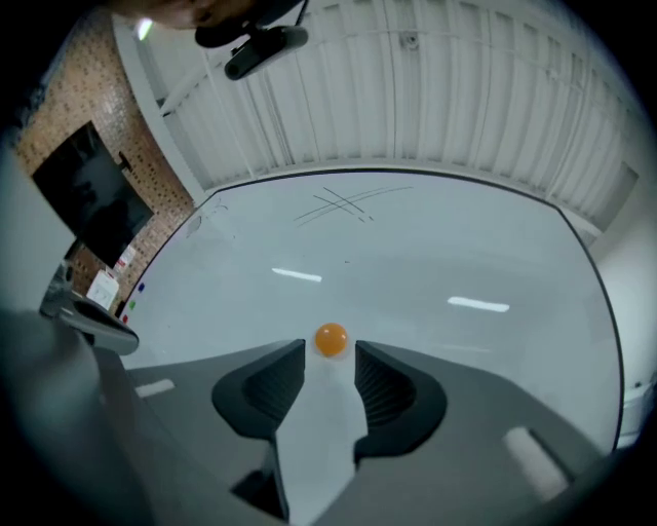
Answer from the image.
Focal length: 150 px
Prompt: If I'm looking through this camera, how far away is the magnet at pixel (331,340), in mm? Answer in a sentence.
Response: The range from the camera to the magnet at pixel (331,340) is 131 millimeters.

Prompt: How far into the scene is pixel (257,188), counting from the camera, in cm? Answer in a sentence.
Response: The depth of pixel (257,188) is 43.9 centimeters.

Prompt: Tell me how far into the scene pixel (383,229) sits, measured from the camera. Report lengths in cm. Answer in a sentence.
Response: The distance from the camera to pixel (383,229) is 21.3 centimeters.

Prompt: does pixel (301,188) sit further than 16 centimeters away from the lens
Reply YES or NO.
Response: YES.

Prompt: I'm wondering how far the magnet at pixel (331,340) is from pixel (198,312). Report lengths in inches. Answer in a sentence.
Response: Pixel (198,312) and the magnet at pixel (331,340) sit about 8.2 inches from each other.

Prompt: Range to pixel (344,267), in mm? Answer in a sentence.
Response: Along the camera's viewing axis, pixel (344,267) is 186 millimeters out.

